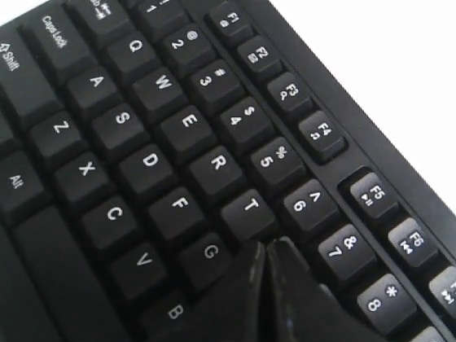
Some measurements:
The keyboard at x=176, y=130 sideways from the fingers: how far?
Left: 30 mm.

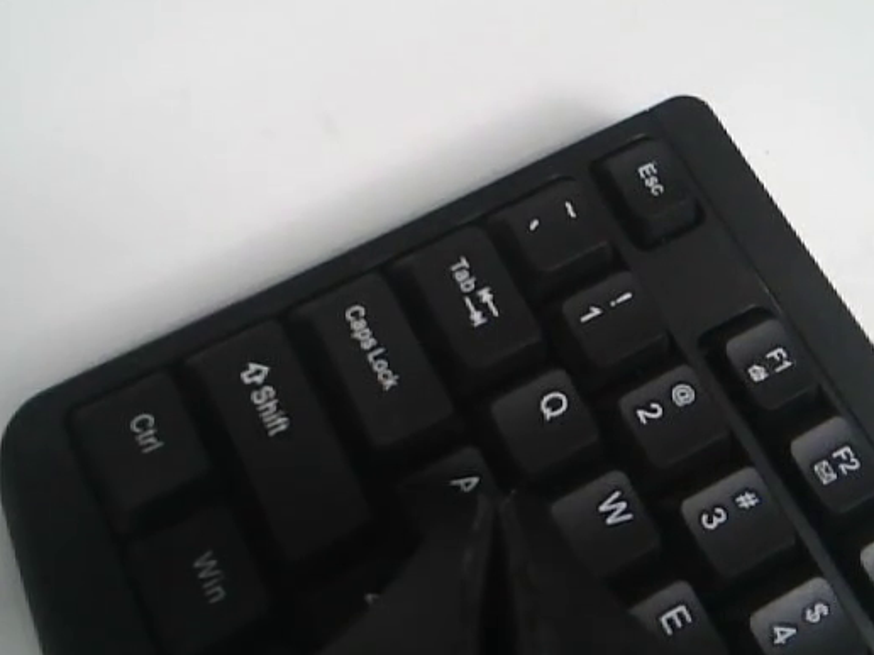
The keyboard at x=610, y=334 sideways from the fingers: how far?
Right: 20 mm.

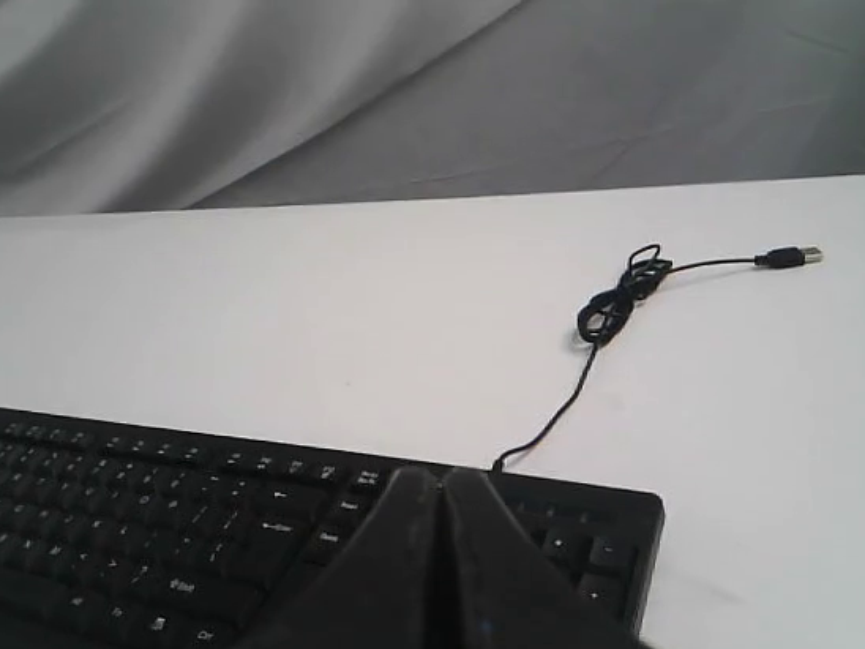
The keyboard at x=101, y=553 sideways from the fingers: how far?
Left: 153 mm.

